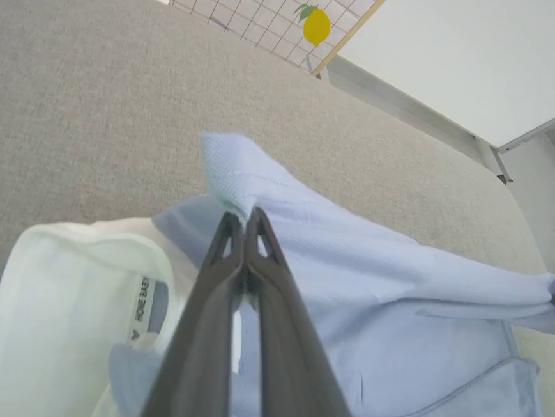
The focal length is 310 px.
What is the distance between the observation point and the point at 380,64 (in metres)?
1.183

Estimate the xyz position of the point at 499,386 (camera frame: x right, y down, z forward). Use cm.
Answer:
(22.5, 18.1, 34.4)

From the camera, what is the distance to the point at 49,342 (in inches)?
5.74

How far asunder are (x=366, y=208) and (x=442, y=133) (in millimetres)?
1421

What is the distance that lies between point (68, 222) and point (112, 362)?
3.32 inches

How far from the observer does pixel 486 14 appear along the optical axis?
1.030 metres

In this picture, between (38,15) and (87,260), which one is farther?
(38,15)

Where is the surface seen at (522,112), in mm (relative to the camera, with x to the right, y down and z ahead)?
(1060, -417, 1449)

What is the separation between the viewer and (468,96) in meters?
1.354

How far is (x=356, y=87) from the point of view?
1.248 metres

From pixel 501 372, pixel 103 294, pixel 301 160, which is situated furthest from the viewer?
pixel 501 372

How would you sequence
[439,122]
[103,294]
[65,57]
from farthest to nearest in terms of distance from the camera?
[439,122]
[65,57]
[103,294]

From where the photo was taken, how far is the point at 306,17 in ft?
2.661

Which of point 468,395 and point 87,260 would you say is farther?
point 468,395

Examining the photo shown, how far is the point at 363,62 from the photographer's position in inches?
46.15

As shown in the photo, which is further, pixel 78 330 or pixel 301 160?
pixel 301 160

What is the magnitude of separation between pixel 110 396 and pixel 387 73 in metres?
1.333

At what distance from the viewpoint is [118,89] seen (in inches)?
8.72

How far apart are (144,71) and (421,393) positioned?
0.365 m

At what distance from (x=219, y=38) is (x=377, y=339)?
0.340 meters

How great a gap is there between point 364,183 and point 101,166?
267 mm

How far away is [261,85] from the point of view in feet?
1.079

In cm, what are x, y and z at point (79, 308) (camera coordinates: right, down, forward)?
(-10.8, 5.5, 15.8)
